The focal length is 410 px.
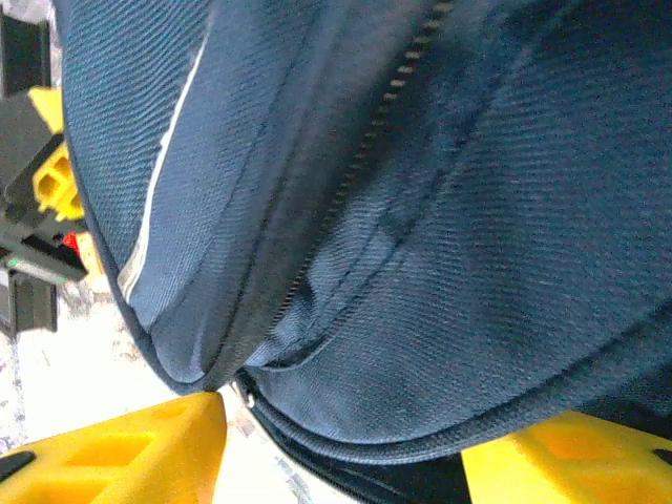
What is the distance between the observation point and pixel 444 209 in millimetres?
68

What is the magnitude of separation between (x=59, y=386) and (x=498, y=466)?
579 millimetres

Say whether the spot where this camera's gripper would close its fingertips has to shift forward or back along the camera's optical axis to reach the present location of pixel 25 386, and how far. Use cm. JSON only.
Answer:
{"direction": "forward", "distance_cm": 48.4}

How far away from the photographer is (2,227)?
18.7 cm

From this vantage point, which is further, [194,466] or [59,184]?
[59,184]

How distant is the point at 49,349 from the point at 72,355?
71 millimetres

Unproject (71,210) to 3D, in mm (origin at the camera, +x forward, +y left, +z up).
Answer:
(212, 138, 22)

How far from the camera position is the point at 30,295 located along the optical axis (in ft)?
1.535

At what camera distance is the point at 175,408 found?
0.265ft

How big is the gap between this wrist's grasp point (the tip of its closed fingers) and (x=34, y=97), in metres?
0.213

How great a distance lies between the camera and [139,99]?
8.2 cm

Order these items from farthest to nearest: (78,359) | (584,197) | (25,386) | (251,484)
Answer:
(25,386) > (78,359) > (251,484) > (584,197)

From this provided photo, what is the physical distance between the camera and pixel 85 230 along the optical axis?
0.736 ft

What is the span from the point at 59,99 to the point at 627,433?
248mm

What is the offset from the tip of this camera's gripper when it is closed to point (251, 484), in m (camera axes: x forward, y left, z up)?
(0.193, 0.062, -0.128)

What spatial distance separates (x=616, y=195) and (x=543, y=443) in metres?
0.041

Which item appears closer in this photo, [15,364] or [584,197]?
[584,197]

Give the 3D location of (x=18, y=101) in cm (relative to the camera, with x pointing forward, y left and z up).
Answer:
(19.7, 15.5, 7.3)

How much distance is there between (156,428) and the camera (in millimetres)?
72

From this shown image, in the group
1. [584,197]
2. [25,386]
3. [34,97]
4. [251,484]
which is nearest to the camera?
[584,197]

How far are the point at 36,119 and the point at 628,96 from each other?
9.16 inches

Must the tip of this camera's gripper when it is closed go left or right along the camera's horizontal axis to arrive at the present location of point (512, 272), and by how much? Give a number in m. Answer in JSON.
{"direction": "right", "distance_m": 0.025}

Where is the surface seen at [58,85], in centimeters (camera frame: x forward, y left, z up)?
(44.8, 30.8, 18.4)

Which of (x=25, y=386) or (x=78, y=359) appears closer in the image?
(x=78, y=359)

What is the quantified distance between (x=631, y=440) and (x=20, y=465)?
9.6 centimetres

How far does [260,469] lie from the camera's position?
27.8cm

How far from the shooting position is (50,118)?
0.630 ft
